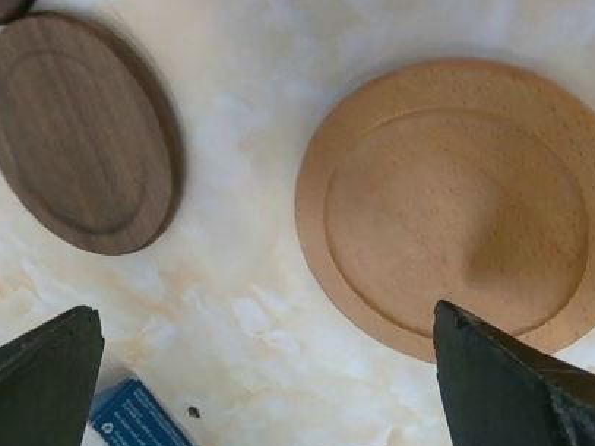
farther from camera: the spot at pixel (220, 307) or the spot at pixel (529, 280)? Answer: The spot at pixel (220, 307).
farther from camera: the spot at pixel (293, 176) or the spot at pixel (594, 407)? Answer: The spot at pixel (293, 176).
farther from camera: the spot at pixel (268, 63) or the spot at pixel (448, 2)? Answer: The spot at pixel (268, 63).
